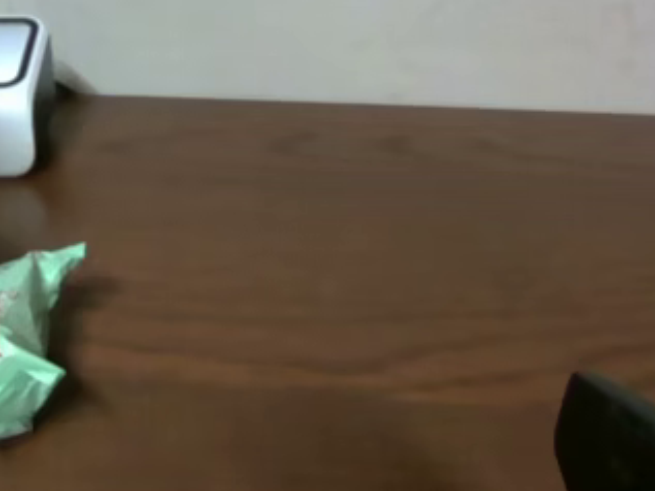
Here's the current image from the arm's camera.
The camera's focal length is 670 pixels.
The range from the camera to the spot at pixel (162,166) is 19.0 inches.
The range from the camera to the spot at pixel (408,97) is 23.5 inches.
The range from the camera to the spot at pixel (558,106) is 23.9 inches.
